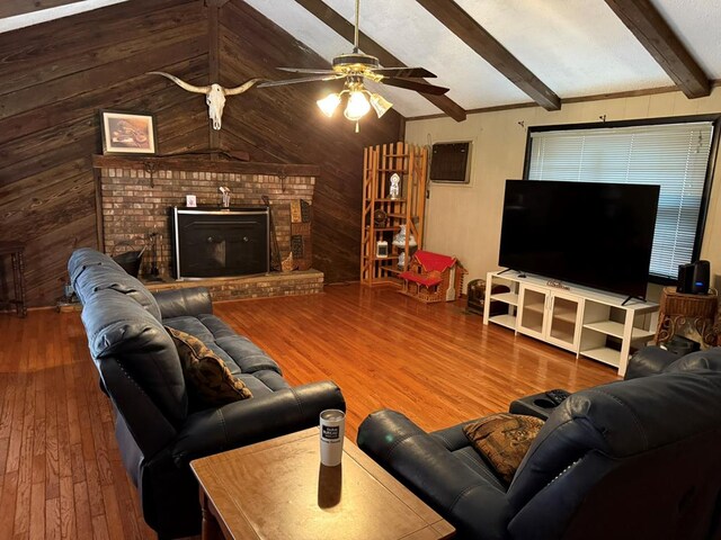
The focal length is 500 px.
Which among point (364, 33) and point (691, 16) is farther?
point (364, 33)

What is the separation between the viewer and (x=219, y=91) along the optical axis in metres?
5.64

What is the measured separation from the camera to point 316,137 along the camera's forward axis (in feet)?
21.2

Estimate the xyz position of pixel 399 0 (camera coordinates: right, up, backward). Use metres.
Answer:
(0.34, 2.35, -4.38)

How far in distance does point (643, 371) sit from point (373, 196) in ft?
15.1

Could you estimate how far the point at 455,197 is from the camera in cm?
631

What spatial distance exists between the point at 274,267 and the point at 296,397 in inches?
171

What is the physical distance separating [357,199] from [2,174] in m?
4.01

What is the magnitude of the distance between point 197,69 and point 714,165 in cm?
506

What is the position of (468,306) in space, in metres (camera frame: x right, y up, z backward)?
(1.21, -0.41, -5.67)

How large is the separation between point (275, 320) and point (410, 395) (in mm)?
2089

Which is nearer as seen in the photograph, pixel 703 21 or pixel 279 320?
pixel 703 21

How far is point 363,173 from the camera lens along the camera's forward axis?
6.90m

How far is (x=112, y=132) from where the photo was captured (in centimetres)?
522

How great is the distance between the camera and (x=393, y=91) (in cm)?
643

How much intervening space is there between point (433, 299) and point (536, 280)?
1.47 metres

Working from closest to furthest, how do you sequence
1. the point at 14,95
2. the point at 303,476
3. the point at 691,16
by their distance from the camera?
the point at 303,476 → the point at 691,16 → the point at 14,95

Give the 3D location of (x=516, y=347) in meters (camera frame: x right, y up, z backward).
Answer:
(1.43, -0.71, -4.60)

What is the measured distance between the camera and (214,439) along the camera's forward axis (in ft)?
6.24

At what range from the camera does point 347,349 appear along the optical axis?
14.3 ft

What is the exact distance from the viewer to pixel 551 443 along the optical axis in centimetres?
119

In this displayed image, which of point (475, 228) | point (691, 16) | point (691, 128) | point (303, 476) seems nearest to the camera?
point (303, 476)

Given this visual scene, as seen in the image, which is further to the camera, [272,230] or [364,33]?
[272,230]
